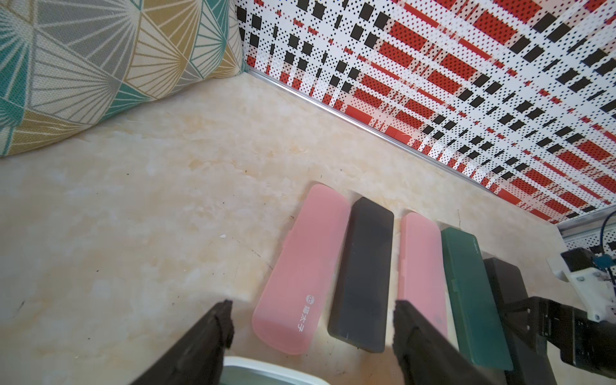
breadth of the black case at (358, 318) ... 7.2 cm.
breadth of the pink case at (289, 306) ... 7.4 cm.
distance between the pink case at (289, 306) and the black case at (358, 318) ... 8.5 cm.
